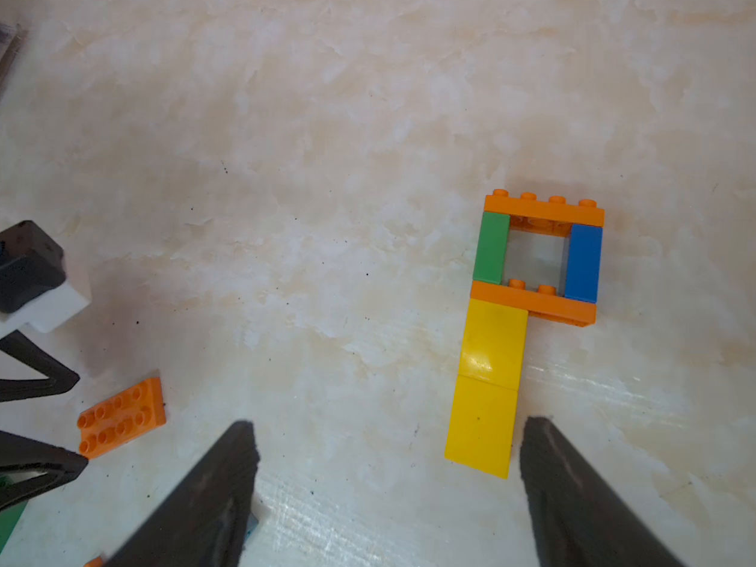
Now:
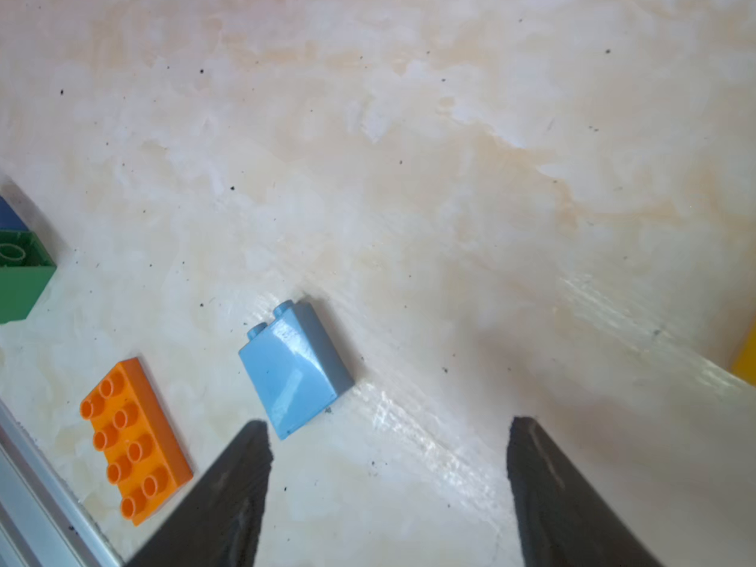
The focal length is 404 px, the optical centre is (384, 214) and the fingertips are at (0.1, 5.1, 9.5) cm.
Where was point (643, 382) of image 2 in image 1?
[415, 464]
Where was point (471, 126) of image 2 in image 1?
[305, 329]
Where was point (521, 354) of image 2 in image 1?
[352, 467]
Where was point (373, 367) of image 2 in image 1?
[269, 505]
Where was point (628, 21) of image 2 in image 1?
[374, 256]
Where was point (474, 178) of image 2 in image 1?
[311, 361]
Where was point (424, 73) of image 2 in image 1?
[276, 301]
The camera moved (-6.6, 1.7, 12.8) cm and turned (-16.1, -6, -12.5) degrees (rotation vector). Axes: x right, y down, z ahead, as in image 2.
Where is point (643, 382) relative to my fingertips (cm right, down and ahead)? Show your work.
Match in image 1: (415, 464)
Lens distortion: small
Without the rotation = (415, 464) rotated by (16.1, 6, 12.5) degrees = (414, 334)
Shift in x = 414 - 643 = -229 px
Pixels from centre = 414 - 384 = 30 px
Depth = (focal length × move right - pixels from centre × move ahead) / shift = (404 × (-6.6) - 30 × 12.8) / (-229) = (-2666.4 - 384) / (-229) = -3050.4 / (-229) = 13.3 cm
Right of the camera ≈ 8.5 cm
Down from the camera ≈ 5.2 cm
Offset = (right, down, depth) - fingertips = (8.5, 5.2, 13.3) - (0.1, 5.1, 9.5) = (8.4, 0.1, 3.8) cm
Between the fingers? no
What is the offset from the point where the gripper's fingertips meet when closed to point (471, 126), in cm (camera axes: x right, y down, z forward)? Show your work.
Match in image 1: (305, 329)
Lens distortion: small
Without the rotation = (305, 329) rotated by (16.1, 6, 12.5) degrees = (340, 198)
Shift in x = 340 - 471 = -131 px
Pixels from centre = 340 - 384 = -44 px
Depth = (focal length × move right - pixels from centre × move ahead) / shift = (404 × (-6.6) - (-44) × 12.8) / (-131) = (-2666.4 - (-563.2)) / (-131) = -2103.2 / (-131) = 16.1 cm
Right of the camera ≈ 3.5 cm
Down from the camera ≈ -3.3 cm
Offset = (right, down, depth) - fingertips = (3.5, -3.3, 16.1) - (0.1, 5.1, 9.5) = (3.4, -8.4, 6.6) cm
Between the fingers? no
